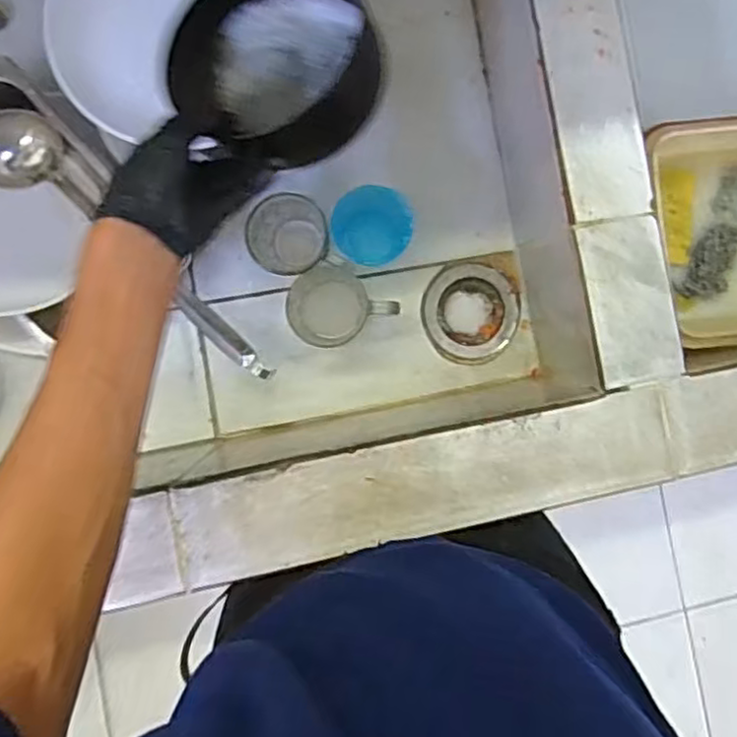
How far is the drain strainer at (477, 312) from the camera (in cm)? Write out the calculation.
Endpoints: (471, 260), (471, 365)
True size ≈ 12.1 cm
Size in pixels = 365 - 260 = 105 px
Focal length ≈ 670 px
Distance = focal length * true size / size in pixels = 670 * 12.1 / 105 = 77.2 cm
